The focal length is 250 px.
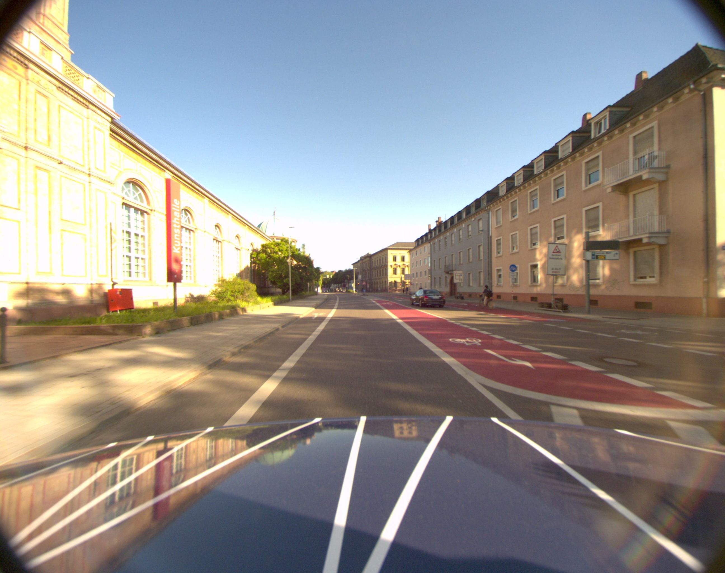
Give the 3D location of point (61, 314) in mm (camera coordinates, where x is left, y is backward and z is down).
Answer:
(11507, -9684, 970)

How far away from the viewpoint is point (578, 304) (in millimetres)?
18813

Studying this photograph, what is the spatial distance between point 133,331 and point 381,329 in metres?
7.96

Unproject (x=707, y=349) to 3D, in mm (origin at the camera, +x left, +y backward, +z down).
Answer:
(-8753, -6483, 1523)

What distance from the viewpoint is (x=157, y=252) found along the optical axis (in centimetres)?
1613

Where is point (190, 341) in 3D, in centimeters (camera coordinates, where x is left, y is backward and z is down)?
(542, -794, 161)

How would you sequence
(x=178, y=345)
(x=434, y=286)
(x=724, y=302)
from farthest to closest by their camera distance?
(x=434, y=286) → (x=724, y=302) → (x=178, y=345)

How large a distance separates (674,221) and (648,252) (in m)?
1.92

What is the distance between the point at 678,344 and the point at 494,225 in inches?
1000

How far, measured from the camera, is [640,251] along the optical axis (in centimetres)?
1475

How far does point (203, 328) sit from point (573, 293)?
954 inches

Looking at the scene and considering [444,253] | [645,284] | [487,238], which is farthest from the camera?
[444,253]

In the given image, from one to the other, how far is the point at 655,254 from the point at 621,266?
187 cm

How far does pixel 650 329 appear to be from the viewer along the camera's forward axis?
390 inches

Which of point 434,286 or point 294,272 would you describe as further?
point 434,286

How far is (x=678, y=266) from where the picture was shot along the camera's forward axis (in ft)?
42.9

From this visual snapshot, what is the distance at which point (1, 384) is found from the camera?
4.38 m

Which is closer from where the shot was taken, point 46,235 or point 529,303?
point 46,235

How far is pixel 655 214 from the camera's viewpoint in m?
14.0

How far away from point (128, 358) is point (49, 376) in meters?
1.29

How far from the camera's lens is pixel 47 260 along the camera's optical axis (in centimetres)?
946

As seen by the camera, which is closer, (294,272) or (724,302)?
(724,302)

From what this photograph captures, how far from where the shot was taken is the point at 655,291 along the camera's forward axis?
1408 cm
